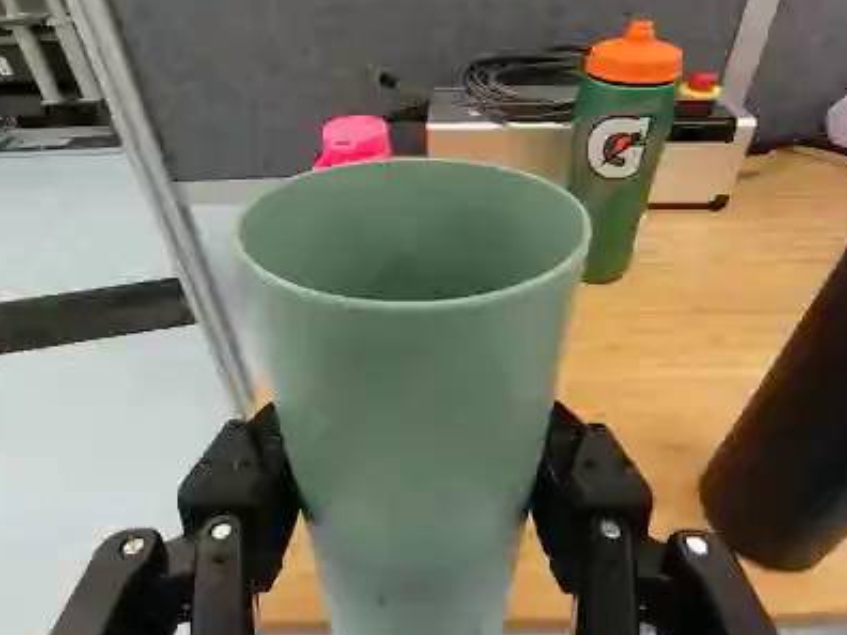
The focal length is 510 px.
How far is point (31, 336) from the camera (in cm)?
149.9
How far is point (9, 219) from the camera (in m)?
2.041
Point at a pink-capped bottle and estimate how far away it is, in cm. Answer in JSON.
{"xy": [353, 142], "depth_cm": 35.8}
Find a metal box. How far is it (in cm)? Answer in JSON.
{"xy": [499, 142], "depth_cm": 55.5}
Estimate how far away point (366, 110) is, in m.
0.747
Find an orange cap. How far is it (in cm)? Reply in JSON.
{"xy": [636, 56], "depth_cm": 37.3}
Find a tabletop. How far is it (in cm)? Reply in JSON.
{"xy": [676, 392], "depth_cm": 38.9}
